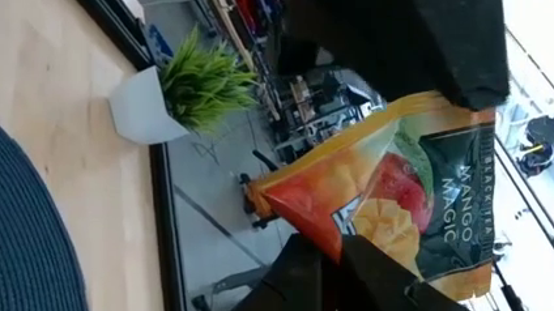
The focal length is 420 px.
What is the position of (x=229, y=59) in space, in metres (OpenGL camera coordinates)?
(-0.054, 0.108, -0.483)

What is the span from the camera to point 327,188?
3.94 inches

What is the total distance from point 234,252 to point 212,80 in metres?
2.957

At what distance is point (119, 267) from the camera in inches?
15.29

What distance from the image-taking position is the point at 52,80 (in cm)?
39.9

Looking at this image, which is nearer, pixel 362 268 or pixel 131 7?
pixel 362 268

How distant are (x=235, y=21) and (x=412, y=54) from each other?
8.054ft

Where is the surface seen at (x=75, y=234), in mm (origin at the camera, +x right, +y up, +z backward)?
(-166, -65, -347)

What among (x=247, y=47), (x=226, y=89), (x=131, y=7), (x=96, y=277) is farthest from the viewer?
(x=247, y=47)

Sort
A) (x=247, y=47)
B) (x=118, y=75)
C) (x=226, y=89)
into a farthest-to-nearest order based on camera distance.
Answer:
(x=247, y=47), (x=118, y=75), (x=226, y=89)

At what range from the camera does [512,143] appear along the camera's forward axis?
3.939m

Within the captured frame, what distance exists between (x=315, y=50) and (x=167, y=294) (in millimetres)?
329

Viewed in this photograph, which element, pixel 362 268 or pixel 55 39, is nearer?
pixel 362 268

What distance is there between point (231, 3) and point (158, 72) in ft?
6.973

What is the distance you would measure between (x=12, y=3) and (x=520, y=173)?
4238 mm

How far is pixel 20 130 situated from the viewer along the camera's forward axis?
1.090ft

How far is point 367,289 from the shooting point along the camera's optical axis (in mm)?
72

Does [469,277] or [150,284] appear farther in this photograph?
[150,284]

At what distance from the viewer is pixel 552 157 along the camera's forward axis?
3.727 m

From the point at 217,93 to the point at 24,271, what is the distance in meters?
0.266

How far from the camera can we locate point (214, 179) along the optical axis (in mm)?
3503

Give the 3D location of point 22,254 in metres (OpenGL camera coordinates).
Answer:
(-0.173, -0.067, -0.287)

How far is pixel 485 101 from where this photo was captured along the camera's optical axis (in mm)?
107
